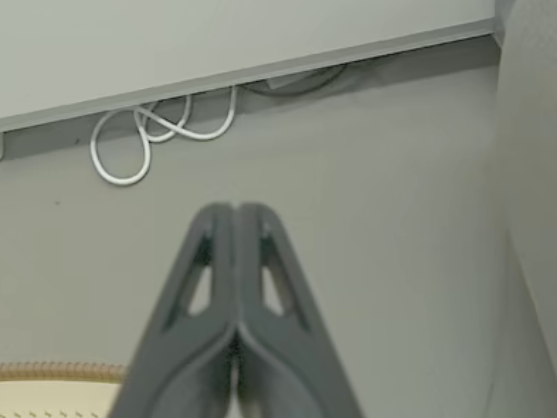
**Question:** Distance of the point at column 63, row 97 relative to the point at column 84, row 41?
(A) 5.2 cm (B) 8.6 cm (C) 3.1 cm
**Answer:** B

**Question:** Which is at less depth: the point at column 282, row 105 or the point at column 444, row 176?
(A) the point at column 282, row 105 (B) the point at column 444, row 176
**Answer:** B

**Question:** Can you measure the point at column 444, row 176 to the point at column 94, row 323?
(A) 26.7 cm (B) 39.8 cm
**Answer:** B

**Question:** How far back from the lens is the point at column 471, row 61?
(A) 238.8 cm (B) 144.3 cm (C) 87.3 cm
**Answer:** C

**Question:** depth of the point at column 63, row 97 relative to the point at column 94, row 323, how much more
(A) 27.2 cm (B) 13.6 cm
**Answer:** B

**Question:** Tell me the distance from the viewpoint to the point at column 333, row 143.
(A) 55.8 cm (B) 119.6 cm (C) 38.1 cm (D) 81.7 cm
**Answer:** D

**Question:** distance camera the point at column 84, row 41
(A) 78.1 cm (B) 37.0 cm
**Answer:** A

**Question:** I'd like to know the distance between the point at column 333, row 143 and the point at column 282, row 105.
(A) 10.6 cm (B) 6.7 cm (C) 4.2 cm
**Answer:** A

